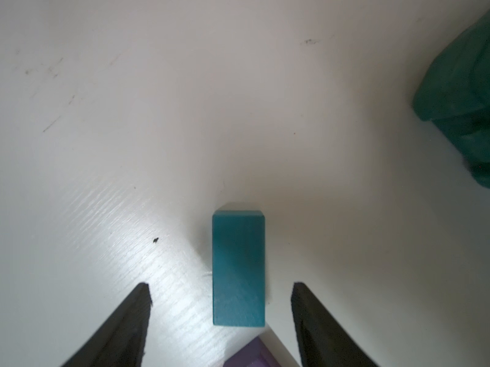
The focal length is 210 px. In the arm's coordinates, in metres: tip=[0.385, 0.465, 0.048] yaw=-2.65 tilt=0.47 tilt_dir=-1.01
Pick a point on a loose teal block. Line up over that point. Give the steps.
Loose teal block: pixel (238, 269)
Going straight down, the gripper lands at: (218, 284)
Error right in the picture ≈ 0.011 m
Error up in the picture ≈ 0.008 m
Picture right, in the arm's axes = (cos(yaw), sin(yaw)) = (cos(-2.65), sin(-2.65)) = (-0.882, -0.472)
Picture up, in the arm's axes = (-sin(yaw), cos(yaw)) = (0.472, -0.882)
Move = error right * picture right + error up * picture up = 0.011 * (-0.882, -0.472) + 0.008 * (0.472, -0.882) = (-0.006, -0.012) m
Target = tip + move = (0.385, 0.465) + (-0.006, -0.012) = (0.379, 0.453) m
Distance to move = sqrt((-0.006)^2 + (-0.012)^2) = 0.013 m
Lined up before moving (within 0.02 m)? 0.013 < 0.02, so yes
